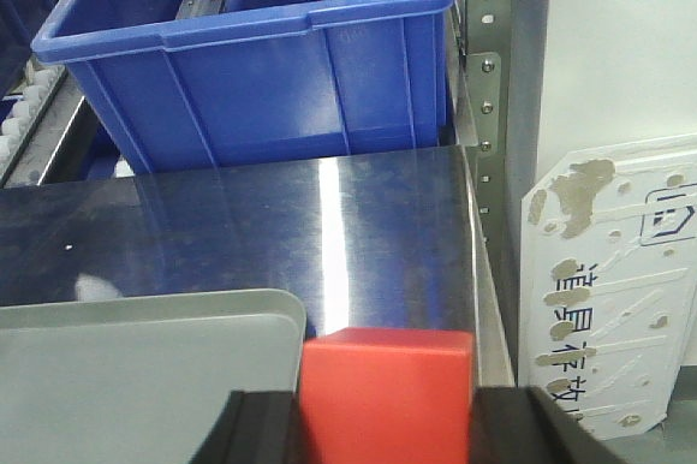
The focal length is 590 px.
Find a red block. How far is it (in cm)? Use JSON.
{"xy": [382, 391], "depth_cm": 10.7}
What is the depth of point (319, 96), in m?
0.562
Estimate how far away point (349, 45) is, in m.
0.519
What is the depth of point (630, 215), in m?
0.890
